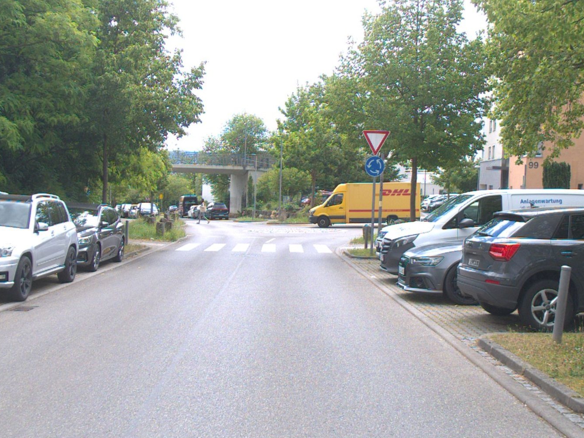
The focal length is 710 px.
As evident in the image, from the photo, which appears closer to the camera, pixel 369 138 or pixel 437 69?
pixel 437 69

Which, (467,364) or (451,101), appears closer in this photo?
(467,364)

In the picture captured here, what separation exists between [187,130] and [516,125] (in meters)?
13.5

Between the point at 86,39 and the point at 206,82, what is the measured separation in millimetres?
5138

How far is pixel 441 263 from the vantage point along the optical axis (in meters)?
11.4

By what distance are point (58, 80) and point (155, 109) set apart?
591cm

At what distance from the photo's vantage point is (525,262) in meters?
8.66

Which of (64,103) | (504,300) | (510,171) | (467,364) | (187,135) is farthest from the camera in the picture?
(510,171)

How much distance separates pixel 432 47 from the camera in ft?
67.8

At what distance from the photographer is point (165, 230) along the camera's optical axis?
2938 cm

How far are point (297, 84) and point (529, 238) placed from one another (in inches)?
2780

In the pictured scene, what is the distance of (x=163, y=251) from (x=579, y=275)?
56.6ft

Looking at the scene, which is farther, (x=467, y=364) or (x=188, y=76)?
(x=188, y=76)

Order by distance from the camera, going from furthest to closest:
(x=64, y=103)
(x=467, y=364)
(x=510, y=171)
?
(x=510, y=171), (x=64, y=103), (x=467, y=364)

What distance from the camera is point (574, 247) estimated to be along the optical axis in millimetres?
8696

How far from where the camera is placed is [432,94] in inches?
817

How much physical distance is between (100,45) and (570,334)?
17.2 metres

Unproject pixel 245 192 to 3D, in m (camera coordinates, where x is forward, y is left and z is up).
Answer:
(78.04, 5.09, 2.73)

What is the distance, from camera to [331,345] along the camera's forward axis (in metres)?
8.18

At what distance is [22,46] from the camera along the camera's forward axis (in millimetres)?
20278

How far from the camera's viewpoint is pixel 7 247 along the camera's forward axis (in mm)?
10894

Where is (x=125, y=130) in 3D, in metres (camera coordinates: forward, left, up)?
(19.69, 4.63, 2.35)

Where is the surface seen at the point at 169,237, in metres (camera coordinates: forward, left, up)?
(29.07, 5.04, -0.71)
